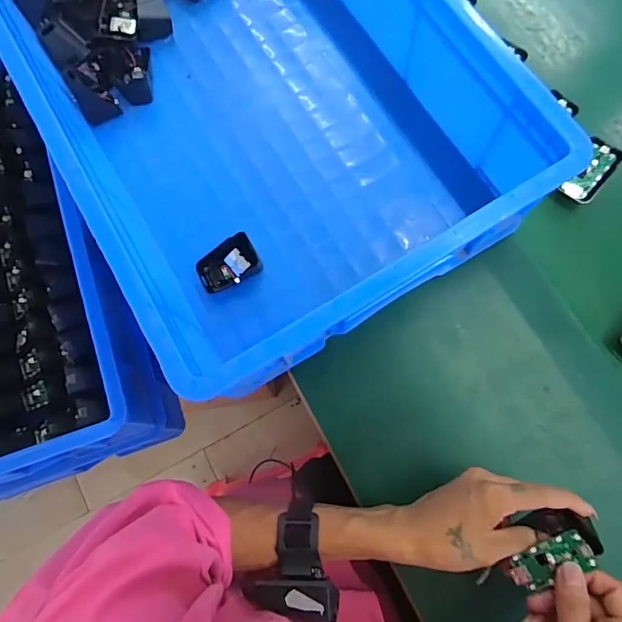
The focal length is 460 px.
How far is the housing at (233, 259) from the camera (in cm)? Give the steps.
Edges: (200, 280), (255, 249)
True size ≈ 6.8 cm
Size in the image = √((255 - 200)² + (280 - 249)²) = 63 px
Depth = focal length × true size / size in the image = 460 × 6.8 / 63 = 49.7 cm
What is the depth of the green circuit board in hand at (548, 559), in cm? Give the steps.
Edges: (511, 578), (590, 547)
True size ≈ 6.9 cm
Size in the image = √((590 - 511)² + (578 - 547)²) = 85 px
Depth = focal length × true size / size in the image = 460 × 6.9 / 85 = 37.3 cm
